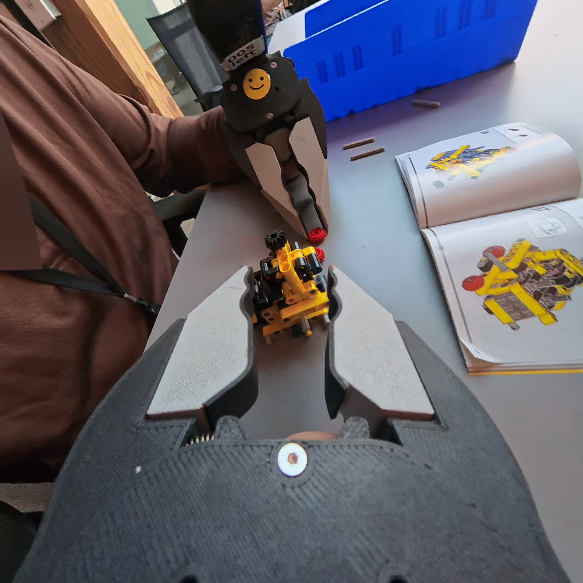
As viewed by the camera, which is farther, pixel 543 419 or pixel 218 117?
pixel 218 117

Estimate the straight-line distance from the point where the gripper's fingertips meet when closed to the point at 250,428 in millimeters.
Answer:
109

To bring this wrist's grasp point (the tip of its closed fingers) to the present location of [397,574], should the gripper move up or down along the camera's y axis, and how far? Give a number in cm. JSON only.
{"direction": "down", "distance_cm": 5.7}

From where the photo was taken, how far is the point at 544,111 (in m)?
0.234

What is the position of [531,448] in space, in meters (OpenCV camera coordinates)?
(0.111, 0.073, 0.113)

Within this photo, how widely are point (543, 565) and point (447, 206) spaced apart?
21.0cm

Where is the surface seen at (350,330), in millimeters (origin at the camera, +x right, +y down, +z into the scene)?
(21, 14, 89)

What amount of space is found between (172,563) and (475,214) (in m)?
0.246

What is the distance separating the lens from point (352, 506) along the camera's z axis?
4.4 cm

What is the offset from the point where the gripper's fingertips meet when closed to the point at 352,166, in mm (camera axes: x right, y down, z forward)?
(73, -136, 142)

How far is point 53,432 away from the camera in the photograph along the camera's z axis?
9.55 inches

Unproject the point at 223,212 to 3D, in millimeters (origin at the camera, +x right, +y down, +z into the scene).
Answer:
(-95, -111, 342)

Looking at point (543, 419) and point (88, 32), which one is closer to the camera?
point (543, 419)

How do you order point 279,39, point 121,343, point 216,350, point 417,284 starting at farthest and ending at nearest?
point 279,39
point 121,343
point 417,284
point 216,350

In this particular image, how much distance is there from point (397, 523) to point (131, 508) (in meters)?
0.046

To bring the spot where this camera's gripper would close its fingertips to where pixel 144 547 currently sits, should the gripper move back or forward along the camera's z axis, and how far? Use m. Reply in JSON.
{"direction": "back", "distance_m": 0.114}

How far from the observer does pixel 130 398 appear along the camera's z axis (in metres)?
0.065

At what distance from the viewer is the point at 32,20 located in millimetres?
632

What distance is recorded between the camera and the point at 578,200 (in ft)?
0.531

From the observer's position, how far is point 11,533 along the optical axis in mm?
230

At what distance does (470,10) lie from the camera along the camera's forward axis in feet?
0.874

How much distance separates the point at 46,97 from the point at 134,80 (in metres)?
0.739

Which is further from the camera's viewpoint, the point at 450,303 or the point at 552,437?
the point at 450,303

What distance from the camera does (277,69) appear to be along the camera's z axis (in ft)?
0.723

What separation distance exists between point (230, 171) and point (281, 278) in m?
0.271

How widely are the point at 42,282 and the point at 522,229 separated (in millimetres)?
398

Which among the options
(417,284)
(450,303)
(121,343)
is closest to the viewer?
(450,303)
